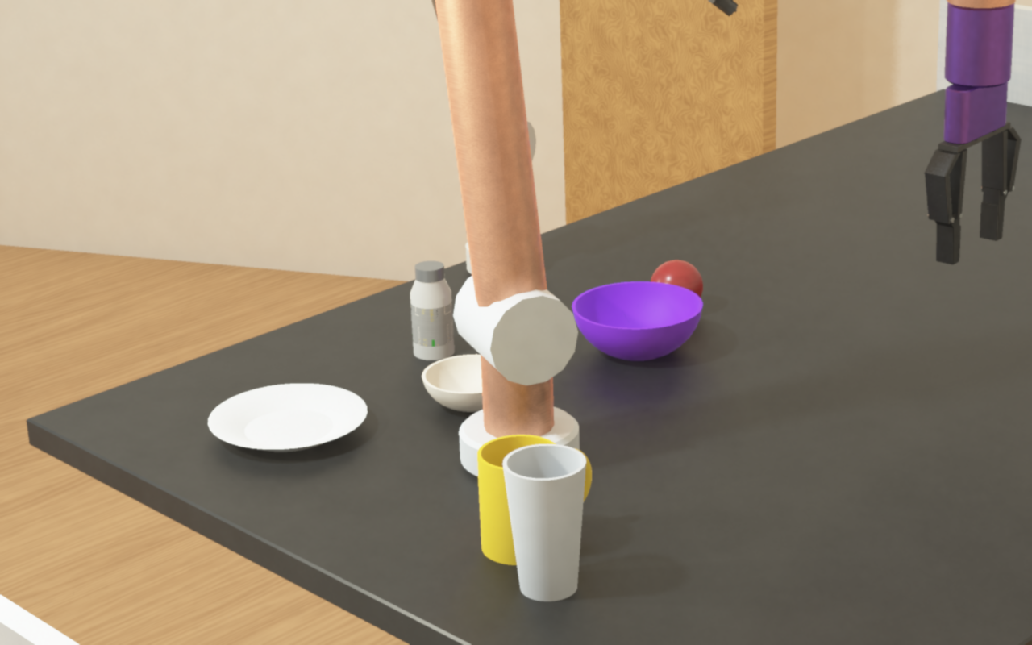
**Question:** What's farther from the viewpoint: the bowl at pixel (x=637, y=314) or the cup at pixel (x=546, y=518)?
**Answer:** The bowl.

**Question:** camera to the bottle at pixel (x=431, y=313) longer than camera to pixel (x=596, y=513)?
**Answer:** Yes.

**Question:** the depth at the plate at pixel (x=287, y=417)?
**Answer:** 6.5 feet.

**Question:** What is the depth value of pixel (x=478, y=226)?
**Answer:** 5.8 feet.

**Question:** how far is it the bottle at pixel (x=431, y=313) to the plate at pixel (x=287, y=417)
**Answer:** 0.7 feet.

**Question:** How far do you reckon the cup at pixel (x=546, y=518) is from the bowl at pixel (x=637, y=314)?
**Answer:** 1.9 feet.

**Question:** I want to know how far pixel (x=218, y=411) is from the camera.
**Answer:** 6.5 feet.

**Question:** Pixel (x=478, y=226) from pixel (x=280, y=566), distance?
**Answer:** 1.1 feet.

